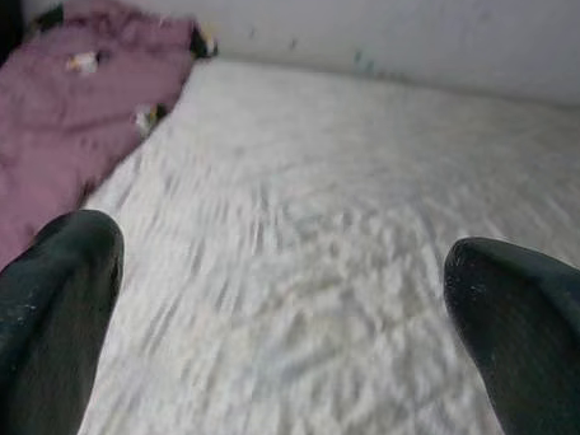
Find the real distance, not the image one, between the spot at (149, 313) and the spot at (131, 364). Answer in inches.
3.0
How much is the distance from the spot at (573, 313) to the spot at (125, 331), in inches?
22.0
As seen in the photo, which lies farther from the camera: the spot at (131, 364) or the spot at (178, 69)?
spot at (178, 69)
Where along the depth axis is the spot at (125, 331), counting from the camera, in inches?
22.4
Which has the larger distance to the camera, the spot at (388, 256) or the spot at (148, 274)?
spot at (388, 256)
